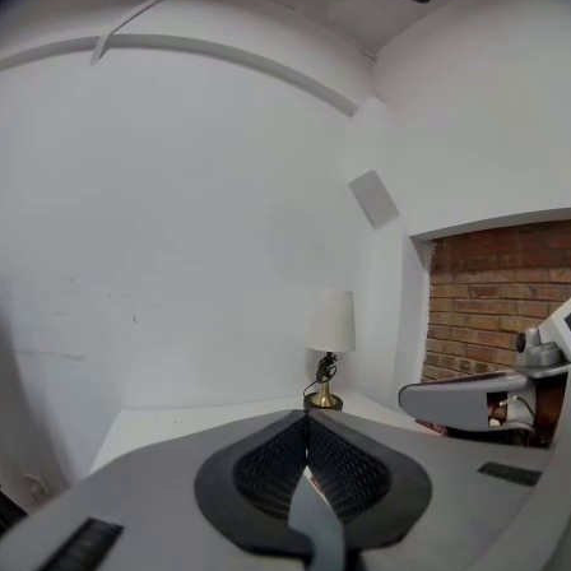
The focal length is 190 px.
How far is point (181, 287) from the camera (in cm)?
49.1
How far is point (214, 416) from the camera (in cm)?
48.2
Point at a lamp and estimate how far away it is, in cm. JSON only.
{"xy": [332, 334], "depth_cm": 53.8}
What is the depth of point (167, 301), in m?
0.473
